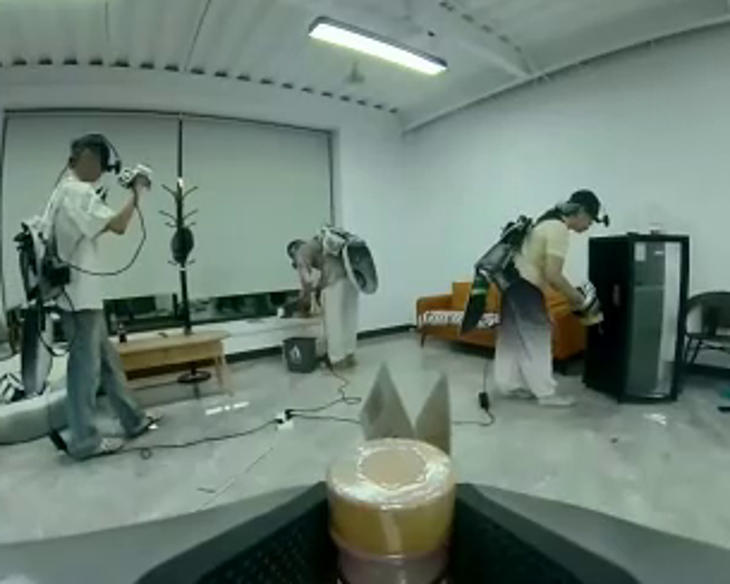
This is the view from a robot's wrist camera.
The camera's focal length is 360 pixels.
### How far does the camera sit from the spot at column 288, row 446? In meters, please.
1.759

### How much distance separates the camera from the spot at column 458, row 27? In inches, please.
95.5

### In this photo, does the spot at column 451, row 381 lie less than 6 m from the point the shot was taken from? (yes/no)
Yes.

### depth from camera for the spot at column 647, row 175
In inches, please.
90.4

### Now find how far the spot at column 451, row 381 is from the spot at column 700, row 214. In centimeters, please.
226.2

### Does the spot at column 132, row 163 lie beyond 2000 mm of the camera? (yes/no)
Yes.

